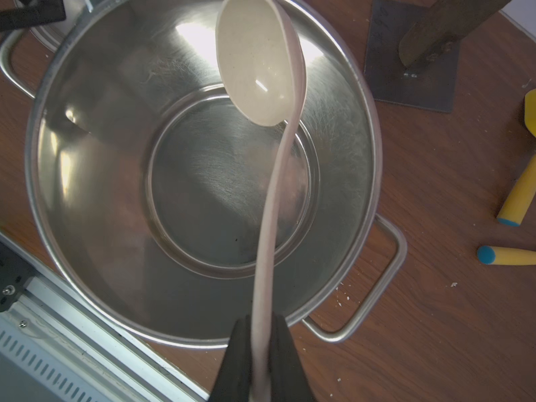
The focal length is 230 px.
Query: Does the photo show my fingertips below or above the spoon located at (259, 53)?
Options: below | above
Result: below
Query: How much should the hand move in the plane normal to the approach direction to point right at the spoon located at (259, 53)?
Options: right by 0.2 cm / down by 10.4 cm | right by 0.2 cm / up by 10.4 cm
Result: right by 0.2 cm / up by 10.4 cm
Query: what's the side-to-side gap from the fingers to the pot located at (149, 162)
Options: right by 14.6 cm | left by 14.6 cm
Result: left by 14.6 cm
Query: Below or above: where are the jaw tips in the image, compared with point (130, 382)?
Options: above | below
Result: above
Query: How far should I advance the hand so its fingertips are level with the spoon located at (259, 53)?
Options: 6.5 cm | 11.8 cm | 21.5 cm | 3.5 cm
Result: 11.8 cm
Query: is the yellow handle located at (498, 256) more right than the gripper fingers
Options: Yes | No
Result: Yes
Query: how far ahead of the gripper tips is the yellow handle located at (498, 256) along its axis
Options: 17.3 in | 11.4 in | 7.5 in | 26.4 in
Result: 7.5 in
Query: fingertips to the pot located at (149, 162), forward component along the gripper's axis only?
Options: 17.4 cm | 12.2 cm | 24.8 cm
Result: 24.8 cm
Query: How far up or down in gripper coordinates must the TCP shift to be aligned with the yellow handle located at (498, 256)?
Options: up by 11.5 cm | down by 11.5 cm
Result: down by 11.5 cm
